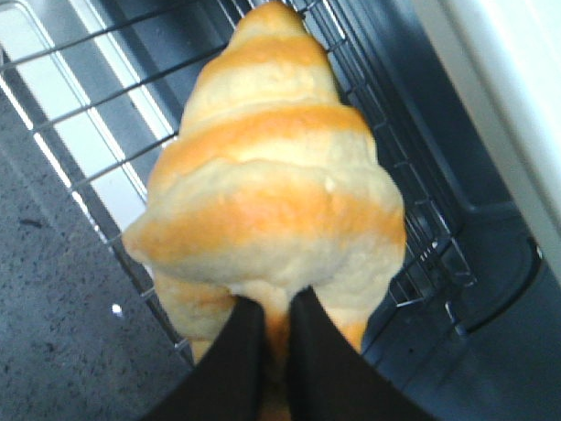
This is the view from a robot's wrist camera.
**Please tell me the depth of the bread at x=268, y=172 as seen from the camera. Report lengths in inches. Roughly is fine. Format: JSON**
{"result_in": 4}

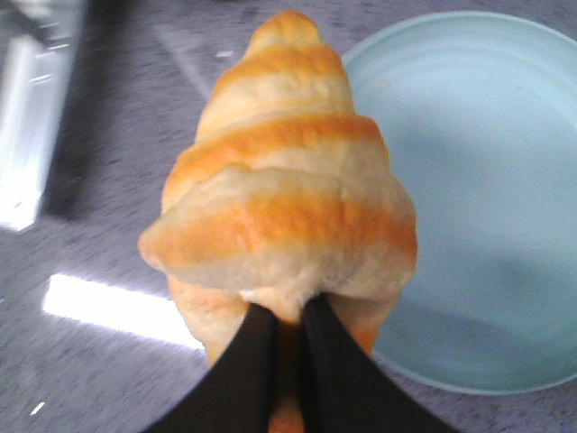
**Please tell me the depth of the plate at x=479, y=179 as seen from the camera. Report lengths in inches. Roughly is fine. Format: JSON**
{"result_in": 10}

